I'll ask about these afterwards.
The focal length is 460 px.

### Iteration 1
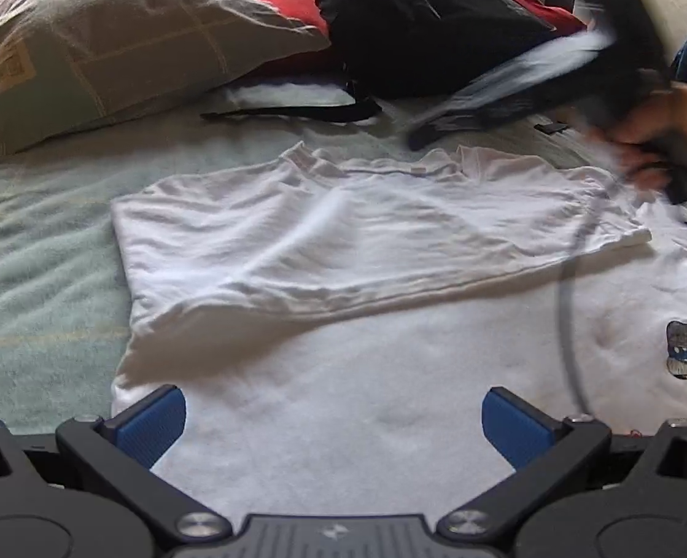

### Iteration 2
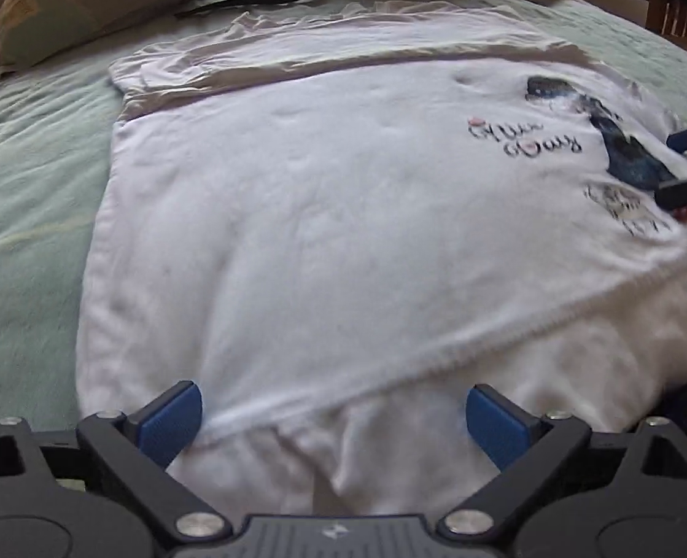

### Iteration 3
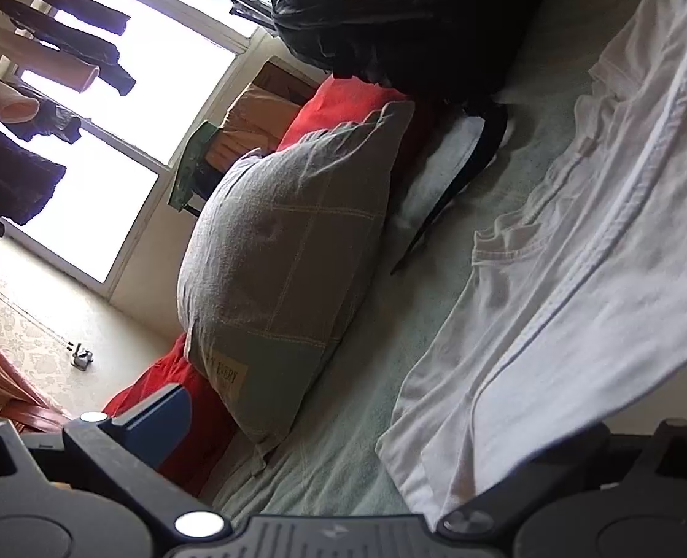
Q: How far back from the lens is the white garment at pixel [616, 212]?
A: 8 inches.
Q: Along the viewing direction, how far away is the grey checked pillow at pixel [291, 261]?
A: 21 inches.
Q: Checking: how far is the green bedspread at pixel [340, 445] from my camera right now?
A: 15 inches.
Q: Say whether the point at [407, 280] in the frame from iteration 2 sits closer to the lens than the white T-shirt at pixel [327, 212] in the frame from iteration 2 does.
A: Yes.
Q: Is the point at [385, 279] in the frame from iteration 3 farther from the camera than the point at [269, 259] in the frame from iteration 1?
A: Yes.
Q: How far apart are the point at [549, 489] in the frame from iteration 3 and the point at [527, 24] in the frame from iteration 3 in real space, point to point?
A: 22 inches.
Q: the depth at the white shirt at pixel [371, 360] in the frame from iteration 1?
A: 8 inches.
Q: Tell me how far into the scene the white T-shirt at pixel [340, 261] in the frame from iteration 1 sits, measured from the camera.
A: 11 inches.
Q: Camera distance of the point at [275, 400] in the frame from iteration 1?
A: 8 inches.
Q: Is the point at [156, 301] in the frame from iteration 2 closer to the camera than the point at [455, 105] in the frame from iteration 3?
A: Yes.
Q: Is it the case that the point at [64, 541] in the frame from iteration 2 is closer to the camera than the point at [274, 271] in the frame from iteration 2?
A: Yes.
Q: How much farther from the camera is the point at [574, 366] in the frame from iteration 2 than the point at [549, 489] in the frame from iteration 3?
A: 4 inches.
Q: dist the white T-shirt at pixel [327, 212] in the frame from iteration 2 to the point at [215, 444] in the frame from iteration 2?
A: 5 inches.
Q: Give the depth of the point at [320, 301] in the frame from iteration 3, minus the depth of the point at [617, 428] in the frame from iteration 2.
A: 14 inches.
